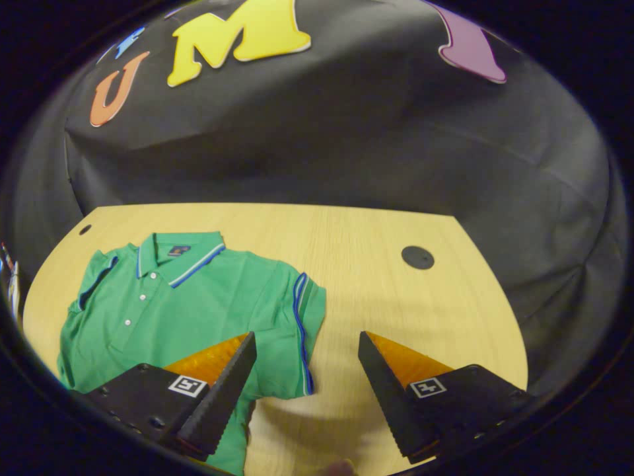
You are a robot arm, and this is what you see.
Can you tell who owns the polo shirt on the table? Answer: No, I can't tell from the photo who owns it.
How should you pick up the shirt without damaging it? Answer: Grip the fabric gently, without tugging.
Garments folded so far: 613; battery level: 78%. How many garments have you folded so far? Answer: 613 garments
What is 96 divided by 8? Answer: 12
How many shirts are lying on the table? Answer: There is one shirt on the table.
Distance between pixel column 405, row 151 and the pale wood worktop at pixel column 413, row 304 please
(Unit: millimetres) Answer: 295
